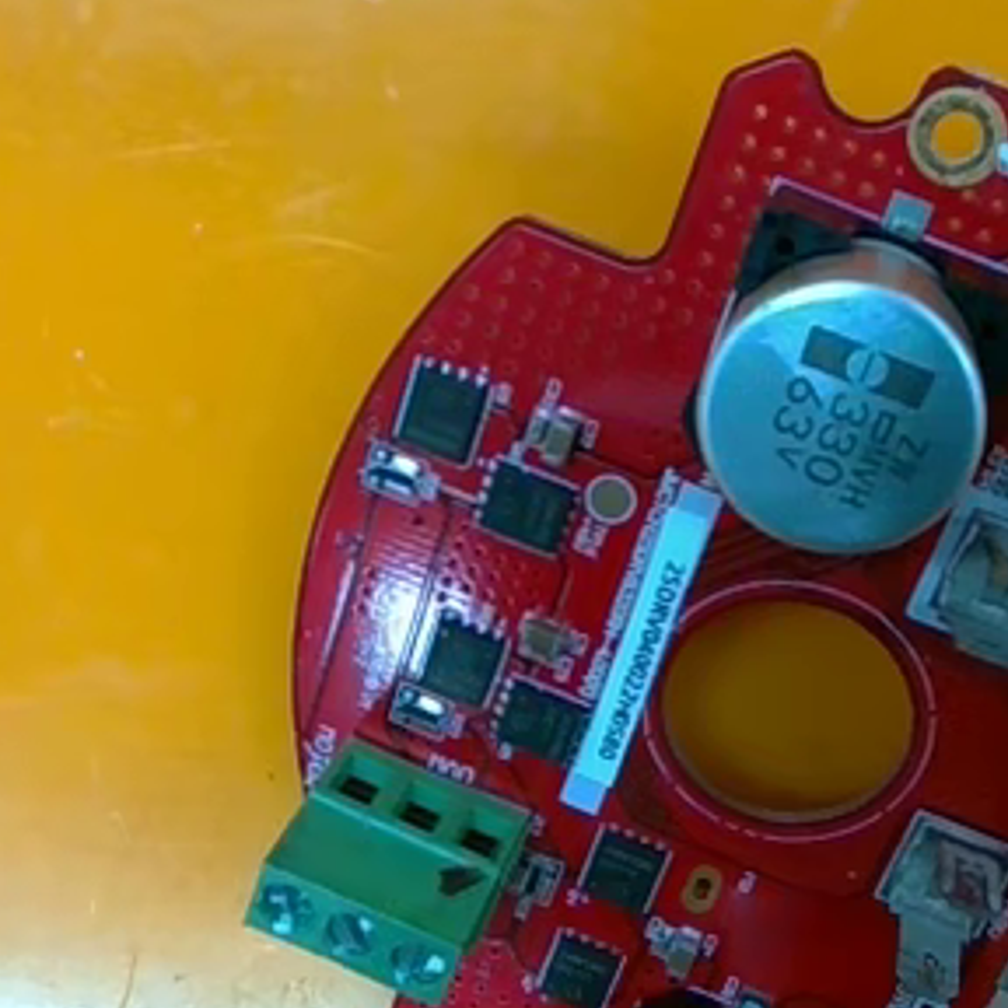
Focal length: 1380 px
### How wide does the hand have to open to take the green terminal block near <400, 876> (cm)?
1.6 centimetres.

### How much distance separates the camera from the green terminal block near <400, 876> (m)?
0.099 metres.

